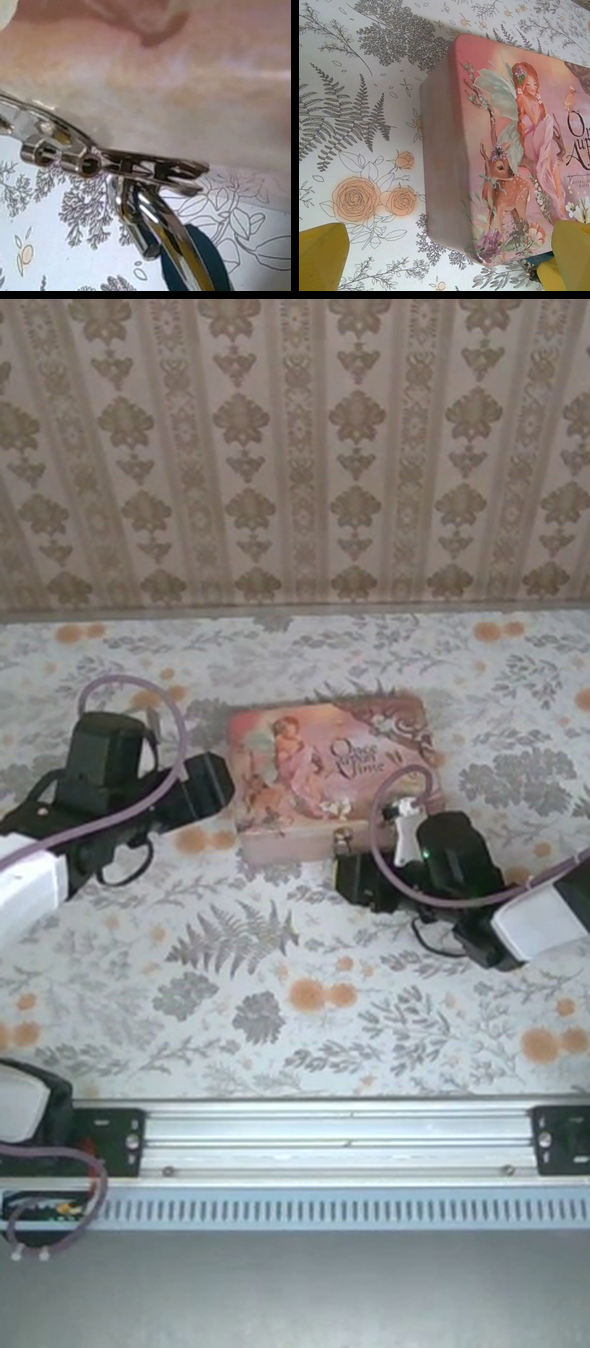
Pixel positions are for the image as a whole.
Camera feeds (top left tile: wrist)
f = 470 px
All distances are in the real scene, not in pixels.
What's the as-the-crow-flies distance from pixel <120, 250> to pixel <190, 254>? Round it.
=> Just about 3 inches.
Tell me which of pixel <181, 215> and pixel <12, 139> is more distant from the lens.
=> It's pixel <12, 139>.
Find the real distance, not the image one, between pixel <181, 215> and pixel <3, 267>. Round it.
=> Looks like 4 inches.
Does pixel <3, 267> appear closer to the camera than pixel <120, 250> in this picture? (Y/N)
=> N
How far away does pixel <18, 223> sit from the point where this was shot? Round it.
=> Pixel <18, 223> sits about 8 inches away.
